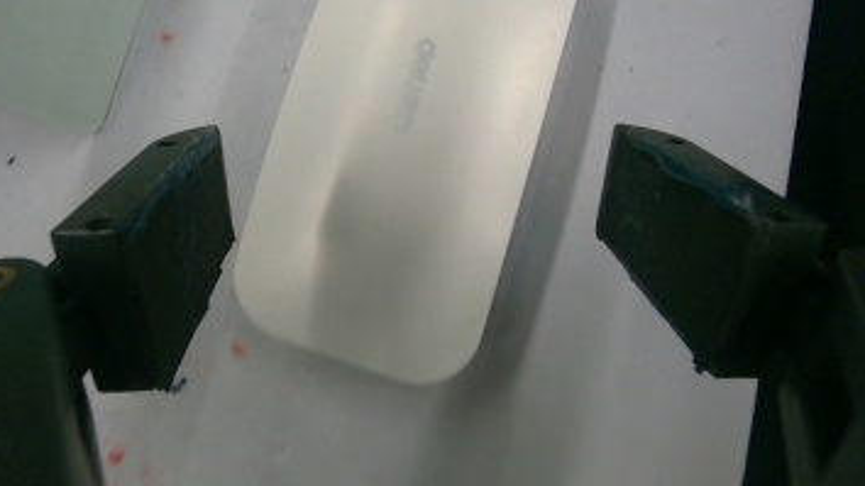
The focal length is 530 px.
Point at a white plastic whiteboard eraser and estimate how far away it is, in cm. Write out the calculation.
Location: (379, 225)
Endpoints: (292, 84), (532, 151)
Size in the image = √((532 − 292)² + (151 − 84)²) = 249 px
Actual size ≈ 5.9 cm
Depth = focal length × actual size ÷ size in the image = 530 × 5.9 ÷ 249 = 12.6 cm
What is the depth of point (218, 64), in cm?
16.3
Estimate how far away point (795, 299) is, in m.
0.07
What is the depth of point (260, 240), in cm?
12.6
